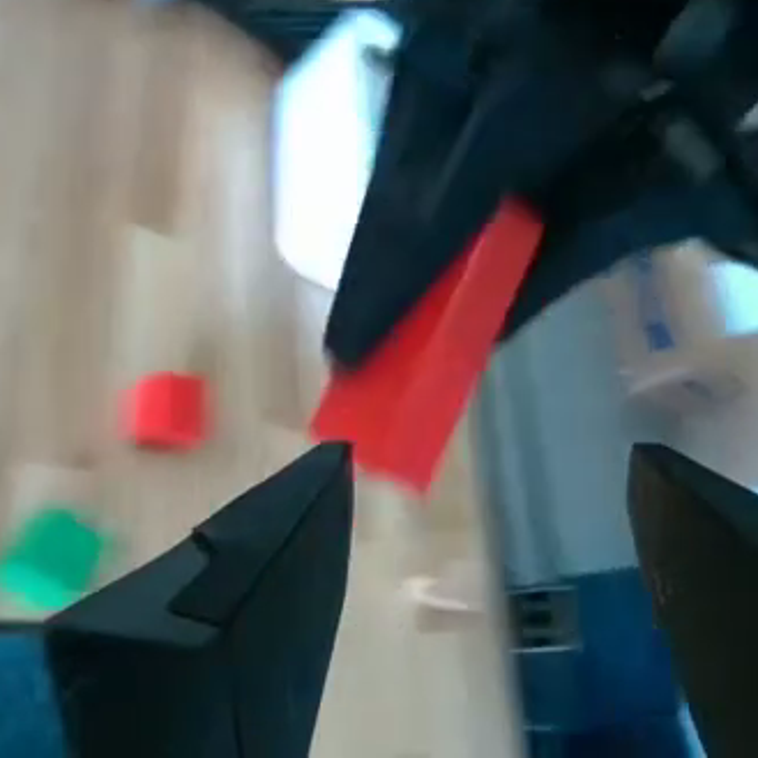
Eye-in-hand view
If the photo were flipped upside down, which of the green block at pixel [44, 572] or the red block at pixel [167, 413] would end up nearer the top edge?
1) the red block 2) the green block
2

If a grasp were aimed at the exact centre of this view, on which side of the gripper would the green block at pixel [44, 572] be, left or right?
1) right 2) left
2

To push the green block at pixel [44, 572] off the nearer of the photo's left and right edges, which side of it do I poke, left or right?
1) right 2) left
1

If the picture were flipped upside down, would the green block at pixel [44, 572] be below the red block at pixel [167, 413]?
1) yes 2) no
2

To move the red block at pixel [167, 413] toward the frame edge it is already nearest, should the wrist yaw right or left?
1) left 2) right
2

